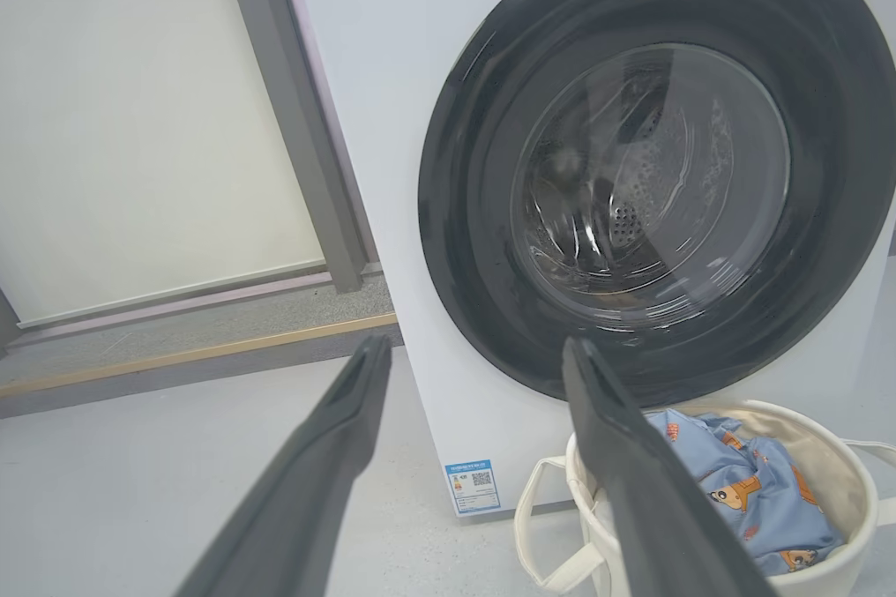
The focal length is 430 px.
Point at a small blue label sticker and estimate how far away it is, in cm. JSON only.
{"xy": [468, 475], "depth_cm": 62.0}
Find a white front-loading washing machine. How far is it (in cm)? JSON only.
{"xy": [629, 151], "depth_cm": 46.4}
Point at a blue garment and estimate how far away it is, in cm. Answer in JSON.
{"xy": [742, 468], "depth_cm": 45.1}
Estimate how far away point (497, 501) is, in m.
0.644
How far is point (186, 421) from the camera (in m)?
1.067
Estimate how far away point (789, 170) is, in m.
0.445
